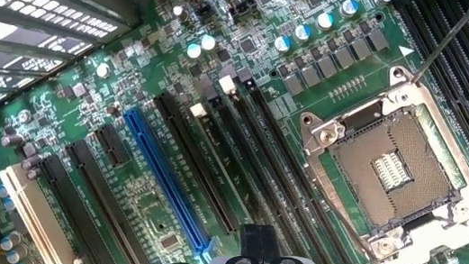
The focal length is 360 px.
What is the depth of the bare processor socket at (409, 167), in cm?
20.0
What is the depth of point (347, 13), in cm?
19.3
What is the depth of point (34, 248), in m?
0.222
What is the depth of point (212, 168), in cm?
21.0
